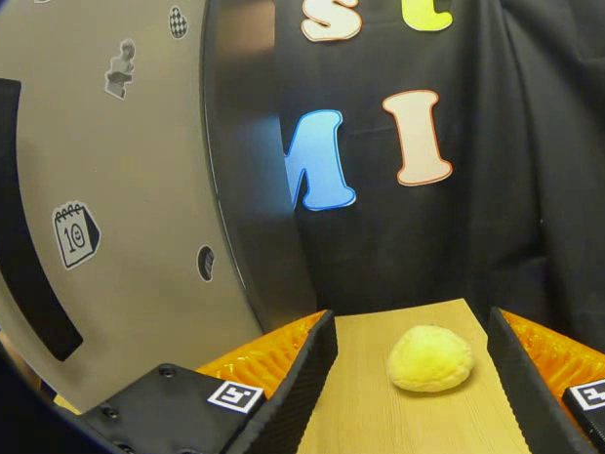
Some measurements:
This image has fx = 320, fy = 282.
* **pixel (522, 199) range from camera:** 760 mm
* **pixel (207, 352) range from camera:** 337 mm
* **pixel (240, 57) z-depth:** 467 mm
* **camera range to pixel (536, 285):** 781 mm
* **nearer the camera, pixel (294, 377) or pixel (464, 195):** Pixel (294, 377)
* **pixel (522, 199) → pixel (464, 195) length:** 185 mm
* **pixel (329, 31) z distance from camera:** 822 mm
